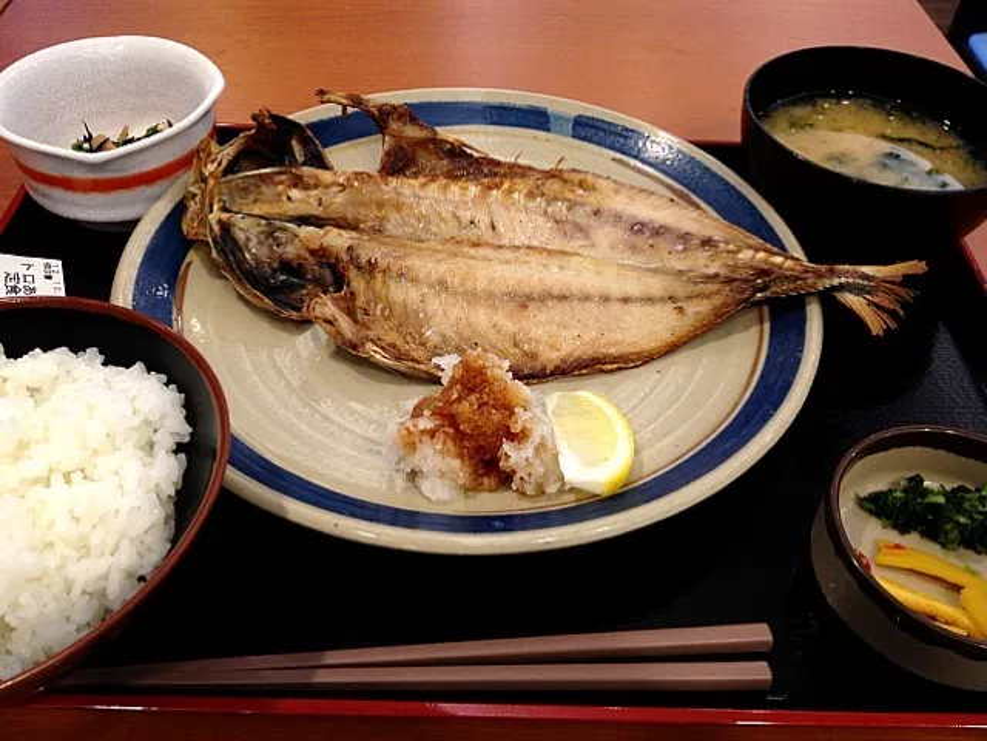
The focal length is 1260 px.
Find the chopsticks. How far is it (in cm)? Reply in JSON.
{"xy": [478, 667], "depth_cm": 37.8}
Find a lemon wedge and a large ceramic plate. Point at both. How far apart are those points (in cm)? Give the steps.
Lemon wedge: pixel (591, 440), depth ≈ 42.1 cm
Large ceramic plate: pixel (353, 399), depth ≈ 45.1 cm
Difference across the image ≈ 8.3 cm
Depth difference = 45.1 - 42.1 = 3.0 cm
Distance = √(difference across the image² + depth difference²) = √(8.3² + 3.0²) = 8.8 cm
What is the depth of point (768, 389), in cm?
44.5
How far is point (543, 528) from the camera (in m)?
0.395
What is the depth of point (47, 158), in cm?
46.9
